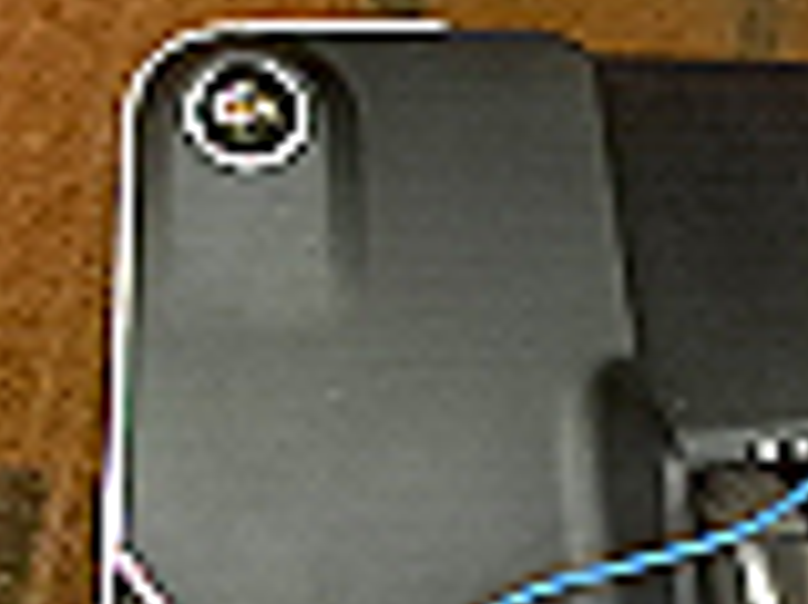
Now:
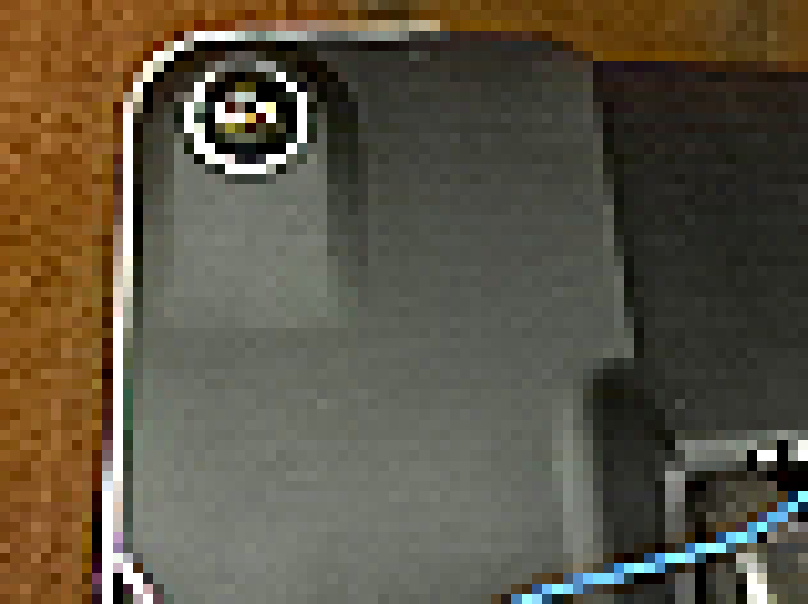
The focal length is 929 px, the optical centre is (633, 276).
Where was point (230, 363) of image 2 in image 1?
[228, 360]
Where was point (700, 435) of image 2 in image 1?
[700, 429]
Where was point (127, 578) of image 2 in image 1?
[128, 574]
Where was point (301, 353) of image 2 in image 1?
[300, 350]
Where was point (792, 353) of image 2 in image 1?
[791, 344]
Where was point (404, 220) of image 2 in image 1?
[404, 210]
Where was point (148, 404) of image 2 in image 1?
[146, 401]
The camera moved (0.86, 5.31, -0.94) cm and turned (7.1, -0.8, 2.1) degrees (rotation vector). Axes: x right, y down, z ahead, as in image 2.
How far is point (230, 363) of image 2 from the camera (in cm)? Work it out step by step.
In image 1: (228, 360)
Lens distortion: small
Corrected for the turn = (228, 360) rotated by (-7.1, 0.8, -2.1) degrees = (241, 492)
Parallax in y = 492 - 363 = 129 px
Pixels from centre = 492 - 276 = 216 px
Depth = (focal length · move down - pixels from centre · move ahead) / parallax = (929 · 5.31 - 216 · (-0.94)) / 129 = (4932.99 - (-203.04)) / 129 = 5136.03 / 129 = 39.8 cm
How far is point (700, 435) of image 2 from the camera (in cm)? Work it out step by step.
In image 1: (700, 429)
Lens distortion: small
Corrected for the turn = (700, 429) rotated by (-7.1, 0.8, -2.1) degrees = (723, 548)
Parallax in y = 548 - 435 = 113 px
Pixels from centre = 548 - 276 = 272 px
Depth = (focal length · move down - pixels from centre · move ahead) / parallax = (929 · 5.31 - 272 · (-0.94)) / 113 = (4932.99 - (-255.68)) / 113 = 5188.67 / 113 = 45.9 cm
